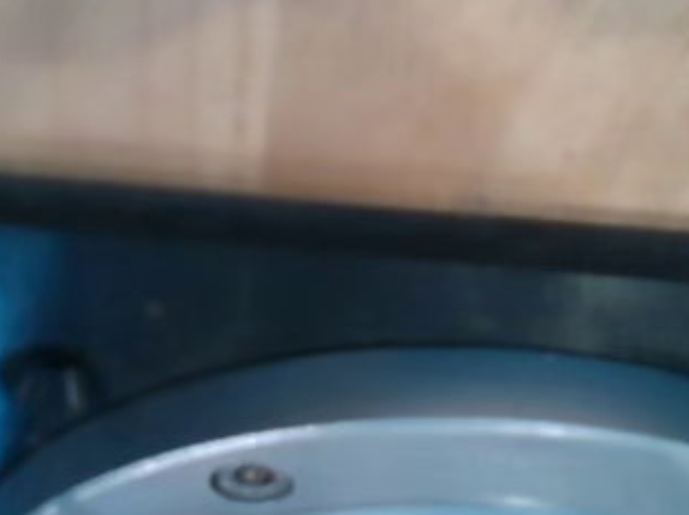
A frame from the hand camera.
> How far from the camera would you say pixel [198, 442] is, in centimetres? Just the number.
14.0
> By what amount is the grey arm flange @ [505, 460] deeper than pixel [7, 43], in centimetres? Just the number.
2.3
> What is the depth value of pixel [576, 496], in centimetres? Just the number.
14.5
